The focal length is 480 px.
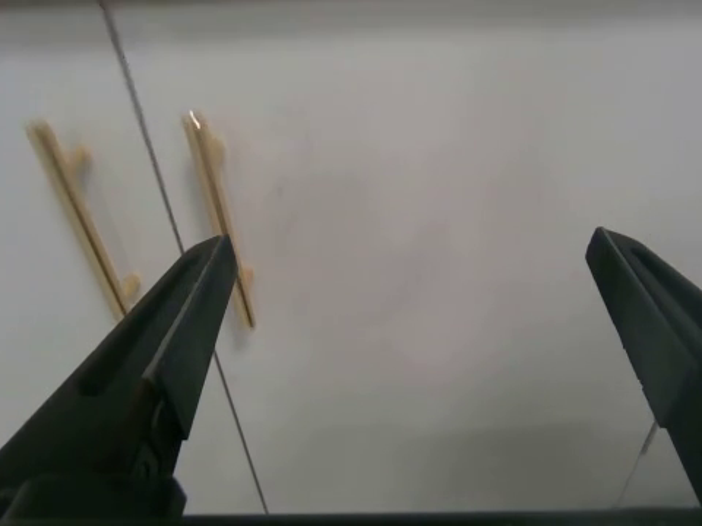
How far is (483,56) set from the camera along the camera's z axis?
23.9 cm

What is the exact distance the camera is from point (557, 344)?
36.2cm

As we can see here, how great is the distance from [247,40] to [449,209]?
0.145m

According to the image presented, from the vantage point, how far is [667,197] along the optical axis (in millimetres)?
290

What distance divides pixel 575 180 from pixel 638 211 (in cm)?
5.4

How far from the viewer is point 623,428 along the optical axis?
43.4 cm

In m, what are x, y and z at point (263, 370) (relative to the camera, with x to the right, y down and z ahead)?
(-0.066, 0.082, 0.366)

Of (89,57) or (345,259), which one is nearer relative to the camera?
(89,57)

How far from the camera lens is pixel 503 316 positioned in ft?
1.123

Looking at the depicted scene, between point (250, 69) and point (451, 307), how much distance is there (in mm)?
201

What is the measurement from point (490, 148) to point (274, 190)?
126 mm

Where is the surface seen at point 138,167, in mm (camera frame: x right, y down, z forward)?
(-116, -52, 267)

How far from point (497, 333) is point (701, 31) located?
0.222m

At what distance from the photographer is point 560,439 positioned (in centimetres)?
43.9

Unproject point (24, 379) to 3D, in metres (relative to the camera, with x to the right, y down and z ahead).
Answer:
(-0.240, 0.086, 0.359)

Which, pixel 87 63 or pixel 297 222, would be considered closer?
pixel 87 63

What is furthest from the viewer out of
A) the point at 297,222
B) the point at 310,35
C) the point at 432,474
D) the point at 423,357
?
the point at 432,474

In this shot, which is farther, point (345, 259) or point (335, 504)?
point (335, 504)

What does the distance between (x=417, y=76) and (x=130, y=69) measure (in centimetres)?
14.1

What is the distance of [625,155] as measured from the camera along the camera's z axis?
27.2 cm

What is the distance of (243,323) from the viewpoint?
1.107 ft

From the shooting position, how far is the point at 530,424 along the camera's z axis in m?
0.422

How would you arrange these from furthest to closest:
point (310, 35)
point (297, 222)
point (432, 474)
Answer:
point (432, 474)
point (297, 222)
point (310, 35)
